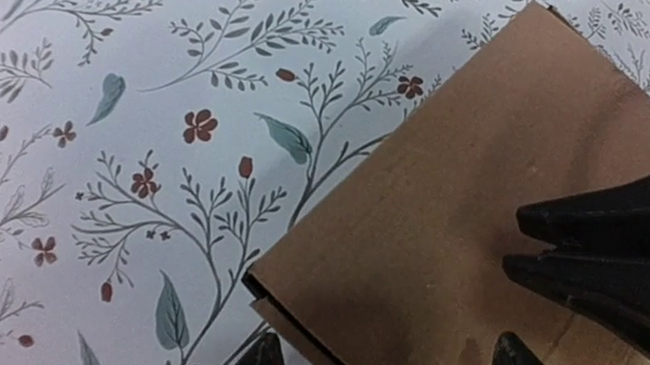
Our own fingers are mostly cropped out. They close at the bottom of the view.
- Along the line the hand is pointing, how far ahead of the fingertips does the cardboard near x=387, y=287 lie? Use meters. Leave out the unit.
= 0.031
